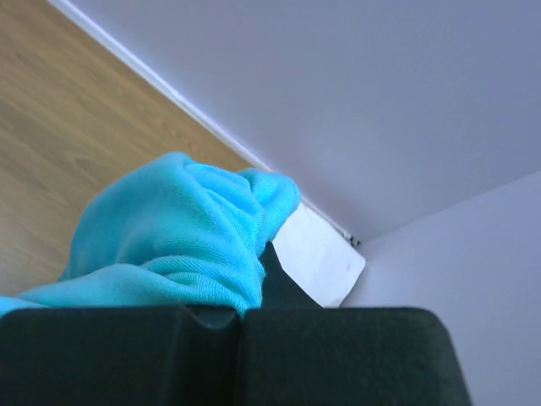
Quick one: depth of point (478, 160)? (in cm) ~55.4cm.
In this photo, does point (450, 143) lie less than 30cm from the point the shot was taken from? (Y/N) N.
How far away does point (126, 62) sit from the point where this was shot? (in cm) ~68.5cm.
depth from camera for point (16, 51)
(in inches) ~22.7in.
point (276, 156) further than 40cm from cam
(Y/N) Y.
